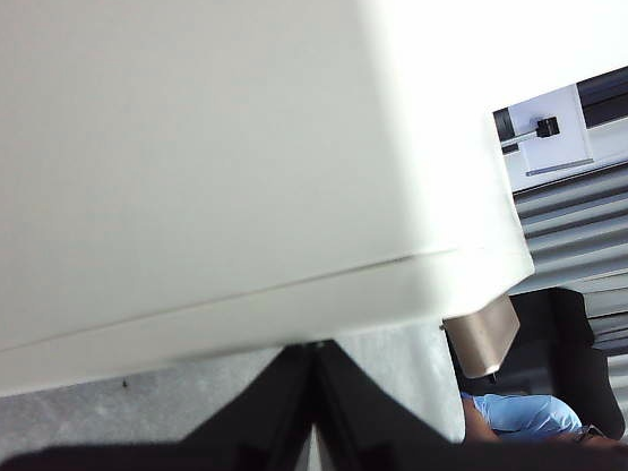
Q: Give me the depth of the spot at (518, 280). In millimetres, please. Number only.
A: 238
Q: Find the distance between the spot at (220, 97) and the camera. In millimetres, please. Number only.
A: 116
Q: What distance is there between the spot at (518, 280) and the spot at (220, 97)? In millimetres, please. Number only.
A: 176
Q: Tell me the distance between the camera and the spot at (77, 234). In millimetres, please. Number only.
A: 129
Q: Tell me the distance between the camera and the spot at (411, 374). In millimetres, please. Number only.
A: 739
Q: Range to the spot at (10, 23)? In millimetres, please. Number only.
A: 136
